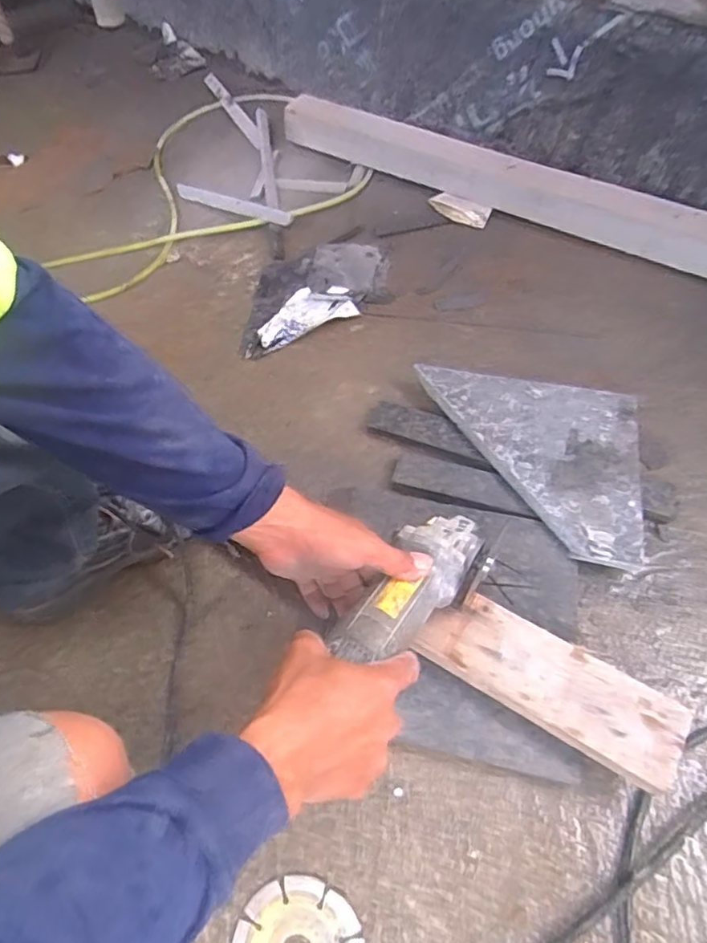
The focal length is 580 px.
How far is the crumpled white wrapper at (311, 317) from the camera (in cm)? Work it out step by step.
Edge pixels: (256, 333), (348, 294)
Actual size ≈ 15.0 cm
Size in the image = sqrt((348 - 256)^2 + (333 - 294)^2) = 100 px
Distance = focal length * actual size / size in the image = 580 * 15.0 / 100 = 87.0 cm
